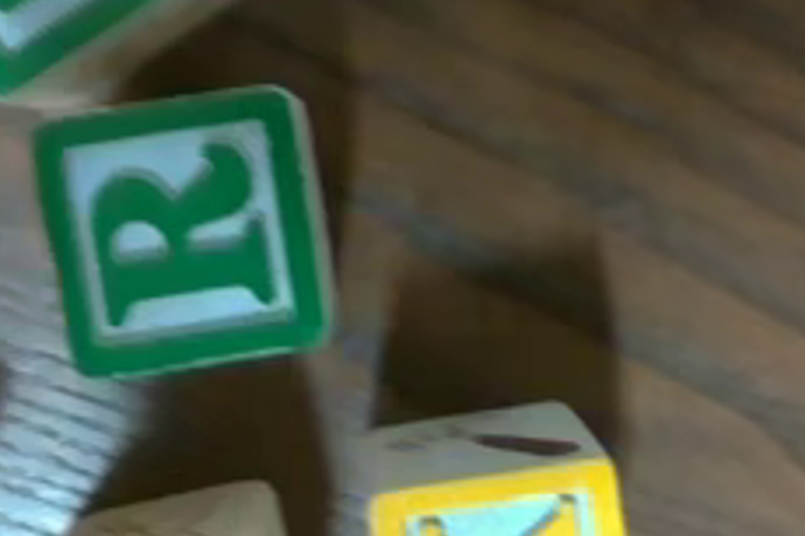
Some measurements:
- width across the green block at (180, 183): 3.0cm.
